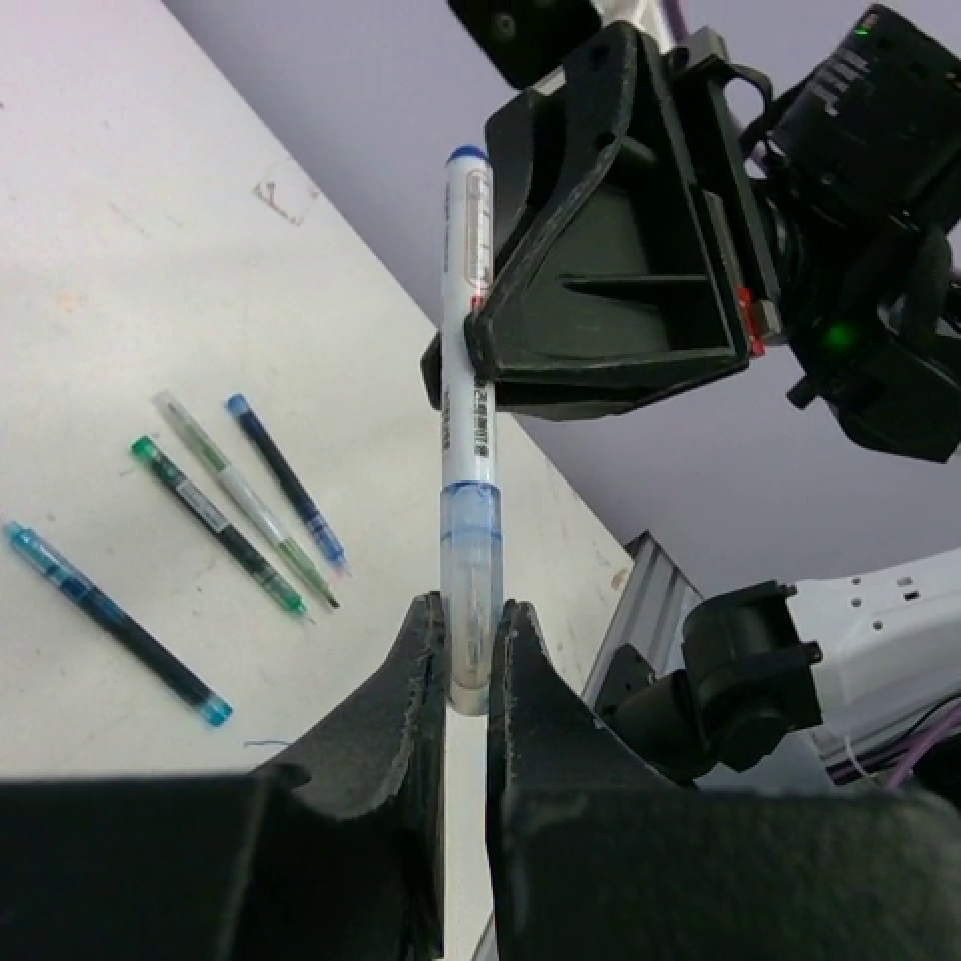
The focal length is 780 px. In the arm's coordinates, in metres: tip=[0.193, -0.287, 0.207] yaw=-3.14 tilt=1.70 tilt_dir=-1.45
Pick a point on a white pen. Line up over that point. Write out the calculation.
White pen: at (469, 499)
Going straight down, the gripper lands at: (53, 949)
Error right in the image ≈ -0.017 m, ignoring height (the point only appears right of the landing spot because of the viewpoint)
Error up in the image ≈ 0.009 m
Image right, in the arm's axes = (cos(yaw), sin(yaw)) = (cos(-3.14), sin(-3.14)) = (-1.000, -0.002)
Image up, in the arm's axes = (-sin(yaw), cos(yaw)) = (0.002, -1.000)
Move = error right · image right + error up · image up = -0.017 · (-1.000, -0.002) + 0.009 · (0.002, -1.000) = (0.017, -0.009) m
Goal = tip + move = (0.193, -0.287) + (0.017, -0.009) = (0.210, -0.296) m
Distance to move = √(0.017² + (-0.009)²) = 0.019 m
Lined up before the move (within 0.02 m)? 0.019 < 0.02, so yes
